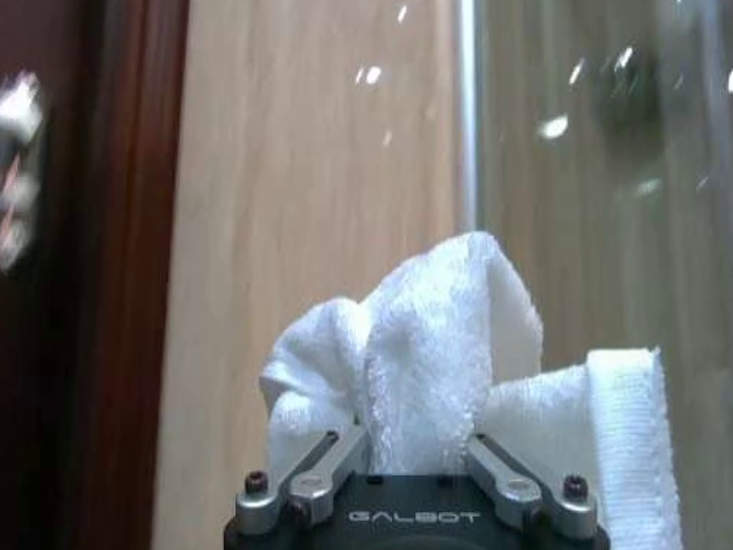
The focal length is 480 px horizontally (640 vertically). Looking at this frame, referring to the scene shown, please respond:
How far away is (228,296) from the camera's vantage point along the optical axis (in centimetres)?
54.0

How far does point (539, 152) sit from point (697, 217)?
0.24 m

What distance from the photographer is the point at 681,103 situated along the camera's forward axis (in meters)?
0.63

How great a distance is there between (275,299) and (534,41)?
1.824 ft

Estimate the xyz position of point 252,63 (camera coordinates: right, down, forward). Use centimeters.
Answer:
(-14.1, -19.6, 58.9)

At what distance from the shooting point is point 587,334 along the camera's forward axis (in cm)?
68.3

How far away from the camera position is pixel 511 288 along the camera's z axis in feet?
0.68

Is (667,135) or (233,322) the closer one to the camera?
(233,322)

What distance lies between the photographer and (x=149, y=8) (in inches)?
19.22

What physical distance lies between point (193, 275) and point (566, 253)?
53.2 cm

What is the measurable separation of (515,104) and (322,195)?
38.6cm

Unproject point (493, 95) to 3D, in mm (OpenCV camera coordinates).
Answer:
(230, -243, 852)

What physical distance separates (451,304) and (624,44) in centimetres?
66.5

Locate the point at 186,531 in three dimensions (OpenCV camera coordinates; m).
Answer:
(-0.181, 0.194, 0.486)

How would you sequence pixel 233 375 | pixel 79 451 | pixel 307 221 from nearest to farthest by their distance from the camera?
1. pixel 79 451
2. pixel 233 375
3. pixel 307 221

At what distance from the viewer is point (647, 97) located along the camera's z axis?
66.0 cm

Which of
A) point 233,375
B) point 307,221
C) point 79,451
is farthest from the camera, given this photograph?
point 307,221

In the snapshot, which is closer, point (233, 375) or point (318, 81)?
point (233, 375)

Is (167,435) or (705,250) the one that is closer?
(167,435)

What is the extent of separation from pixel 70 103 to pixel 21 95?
44mm

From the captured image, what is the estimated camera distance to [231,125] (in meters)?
0.56

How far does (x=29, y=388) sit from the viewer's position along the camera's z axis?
486 mm

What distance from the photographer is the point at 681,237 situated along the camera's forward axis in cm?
61.1
